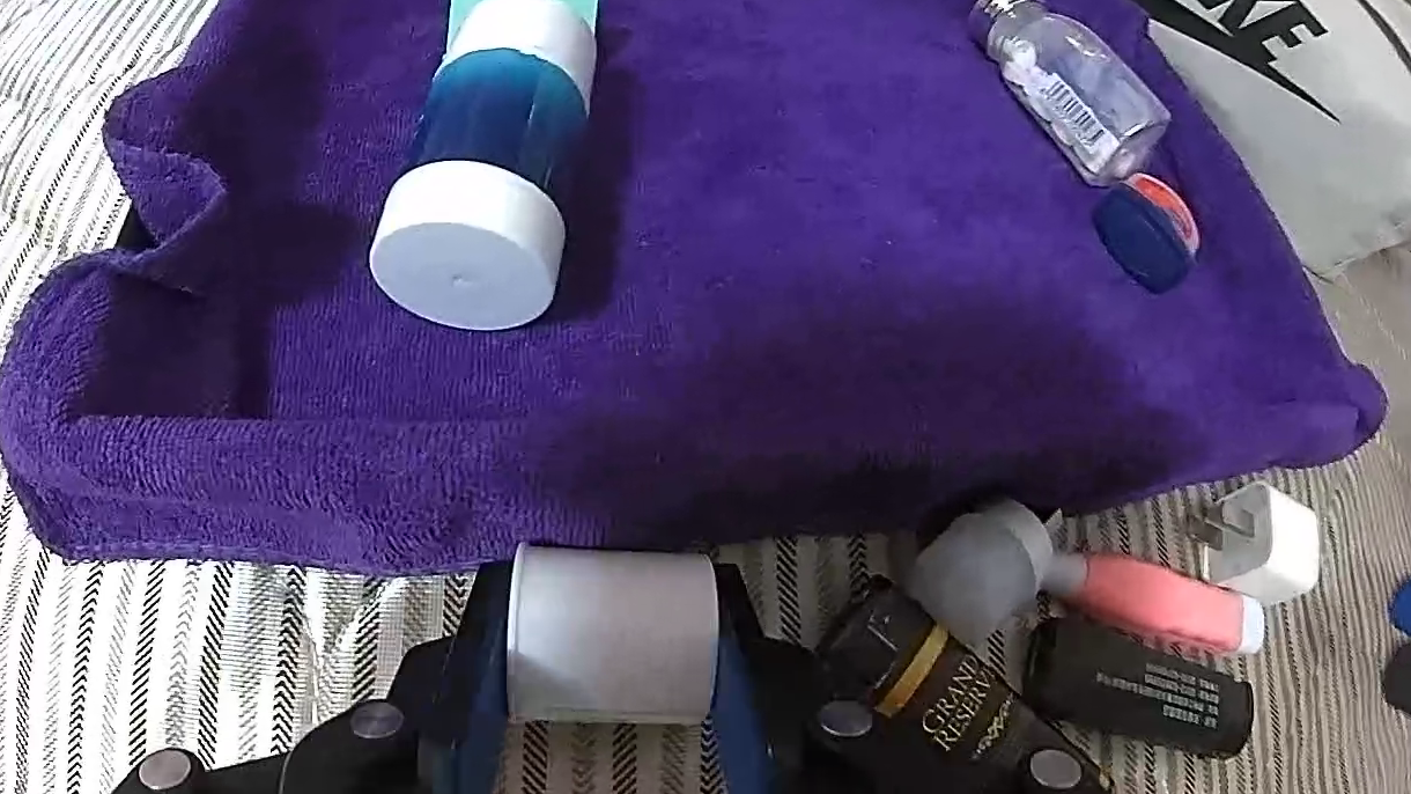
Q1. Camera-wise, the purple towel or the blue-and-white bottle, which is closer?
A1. The blue-and-white bottle

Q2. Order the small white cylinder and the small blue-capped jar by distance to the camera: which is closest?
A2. The small white cylinder

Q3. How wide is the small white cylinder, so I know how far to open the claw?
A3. 3.1cm

